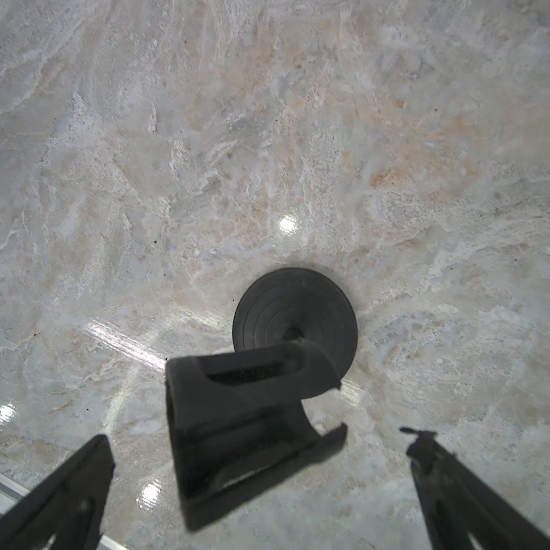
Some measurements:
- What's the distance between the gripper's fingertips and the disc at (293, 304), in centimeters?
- 18.7 centimeters.
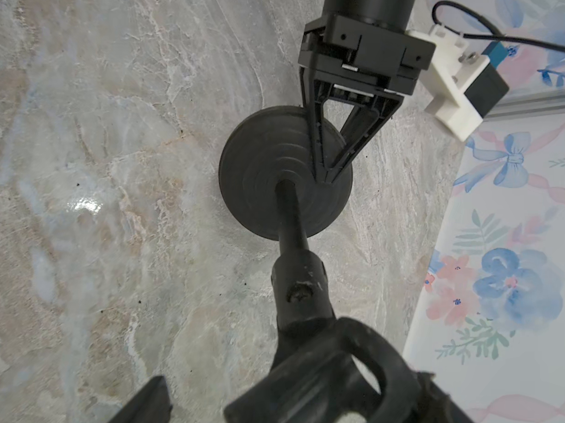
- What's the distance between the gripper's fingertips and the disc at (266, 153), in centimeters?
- 17.2 centimeters.
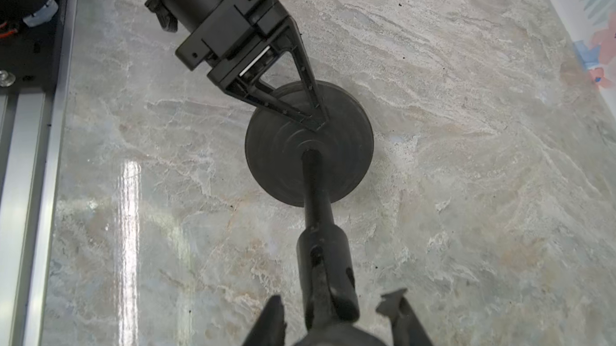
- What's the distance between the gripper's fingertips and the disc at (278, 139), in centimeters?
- 16.1 centimeters.
